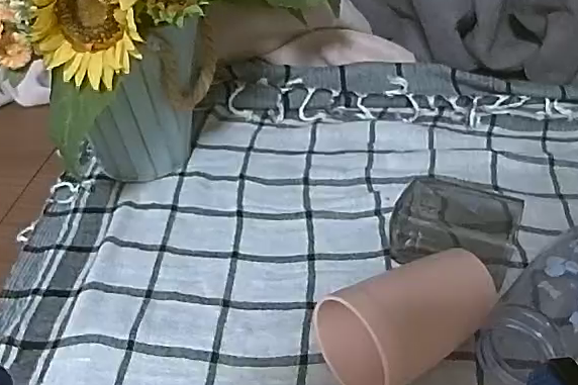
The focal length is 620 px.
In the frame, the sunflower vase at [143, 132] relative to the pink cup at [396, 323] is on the left.
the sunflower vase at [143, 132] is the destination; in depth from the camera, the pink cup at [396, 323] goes farther
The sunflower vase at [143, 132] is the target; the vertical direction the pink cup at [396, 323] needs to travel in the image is up.
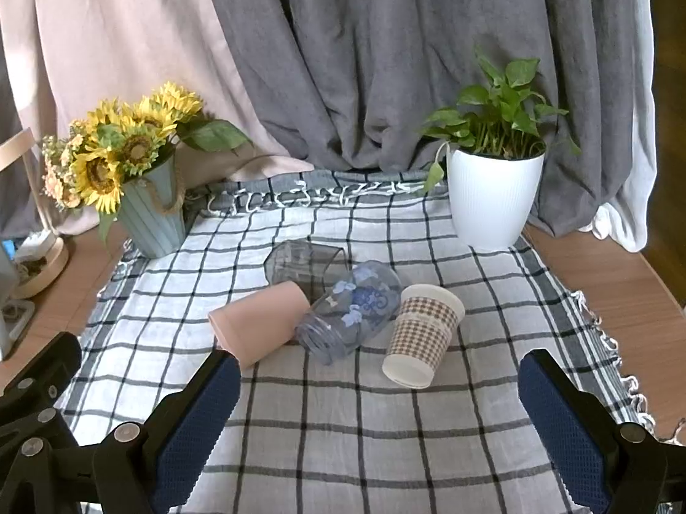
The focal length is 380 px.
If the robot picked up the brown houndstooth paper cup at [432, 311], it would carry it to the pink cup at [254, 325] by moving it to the left in the frame.
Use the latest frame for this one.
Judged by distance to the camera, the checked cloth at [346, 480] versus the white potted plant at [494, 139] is closer.
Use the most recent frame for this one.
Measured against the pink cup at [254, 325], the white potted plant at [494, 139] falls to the right in the image.
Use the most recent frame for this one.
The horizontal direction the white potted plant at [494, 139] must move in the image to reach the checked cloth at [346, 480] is left.
